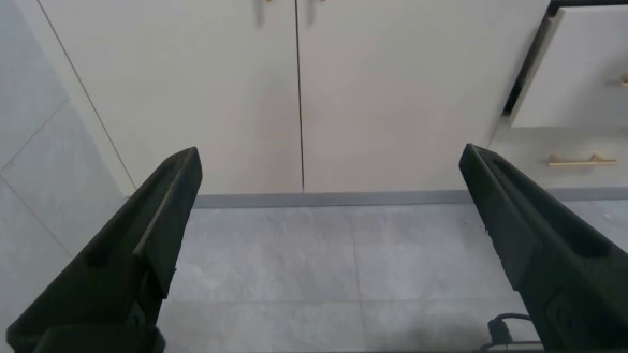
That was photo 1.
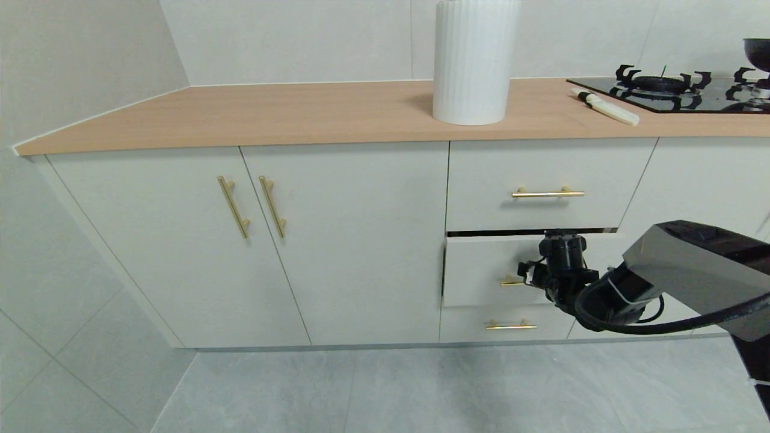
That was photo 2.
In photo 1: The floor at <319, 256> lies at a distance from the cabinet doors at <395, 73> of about 47.6 cm.
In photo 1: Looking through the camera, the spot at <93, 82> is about 63.2 cm away.
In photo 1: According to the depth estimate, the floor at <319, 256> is 87.6 cm from the camera.
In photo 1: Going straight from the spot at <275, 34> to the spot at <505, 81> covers 42.7 cm.
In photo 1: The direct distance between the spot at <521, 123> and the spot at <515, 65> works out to 14.4 cm.
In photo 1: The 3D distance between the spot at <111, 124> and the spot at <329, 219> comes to 56.8 cm.
